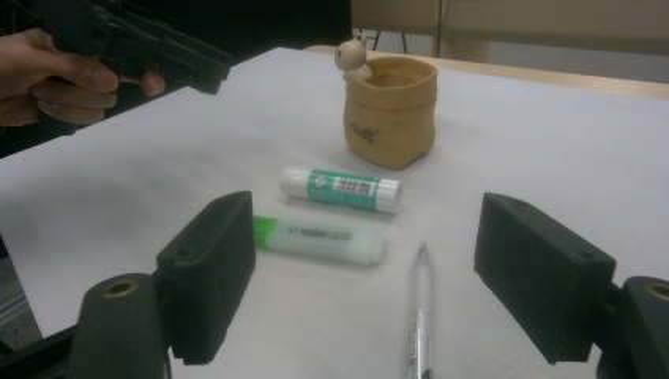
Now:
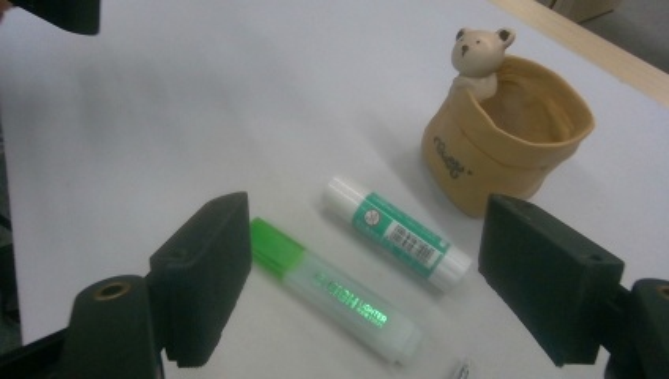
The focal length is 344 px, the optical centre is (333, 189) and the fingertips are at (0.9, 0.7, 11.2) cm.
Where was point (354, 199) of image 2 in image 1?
[303, 177]
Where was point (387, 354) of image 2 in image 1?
[361, 260]
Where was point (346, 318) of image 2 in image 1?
[321, 246]
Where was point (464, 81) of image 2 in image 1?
[348, 74]
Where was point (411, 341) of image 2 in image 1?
[375, 242]
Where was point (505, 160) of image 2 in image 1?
[393, 107]
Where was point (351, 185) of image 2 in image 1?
[298, 170]
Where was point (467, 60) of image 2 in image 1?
[344, 59]
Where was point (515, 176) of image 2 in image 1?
[406, 118]
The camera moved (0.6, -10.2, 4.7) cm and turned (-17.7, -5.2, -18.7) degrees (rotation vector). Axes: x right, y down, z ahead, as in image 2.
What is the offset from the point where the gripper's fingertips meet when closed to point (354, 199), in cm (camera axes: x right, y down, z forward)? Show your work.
Same point in image 1: (303, 177)
Lens distortion: small
Corrected for the turn = (303, 177) rotated by (17.7, 5.2, 18.7) degrees = (357, 63)
Shift in y = 63 - 199 = -136 px
Pixels from centre = 63 - 189 = -126 px
Depth = (focal length * move down - pixels from centre * move ahead) / shift = (344 * (-10.2) - (-126) * 4.7) / (-136) = (-3508.8 - (-592.2)) / (-136) = -2916.6 / (-136) = 21.4 cm
Right of the camera = (x - centre x) * depth / focal length = (354 - 333) * 21.4 / 344 = 1.3 cm
Down from the camera = (y - centre y) * depth / focal length = (199 - 189) * 21.4 / 344 = 0.6 cm
Offset = (right, down, depth) - fingertips = (1.3, 0.6, 21.4) - (0.9, 0.7, 11.2) = (0.4, -0.1, 10.2) cm
Between the fingers? no
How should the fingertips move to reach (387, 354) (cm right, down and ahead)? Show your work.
Same point in image 1: (361, 260)
Lens distortion: small
Corrected for the turn = (361, 260) rotated by (17.7, 5.2, 18.7) degrees = (385, 165)
Shift in y = 165 - 354 = -189 px
Pixels from centre = 165 - 189 = -24 px
Depth = (focal length * move down - pixels from centre * move ahead) / shift = (344 * (-10.2) - (-24) * 4.7) / (-189) = (-3508.8 - (-112.8)) / (-189) = -3396 / (-189) = 18.0 cm
Right of the camera = (x - centre x) * depth / focal length = (387 - 333) * 18.0 / 344 = 2.8 cm
Down from the camera = (y - centre y) * depth / focal length = (354 - 189) * 18.0 / 344 = 8.6 cm
Offset = (right, down, depth) - fingertips = (2.8, 8.6, 18.0) - (0.9, 0.7, 11.2) = (1.9, 7.9, 6.8) cm
Between the fingers? no
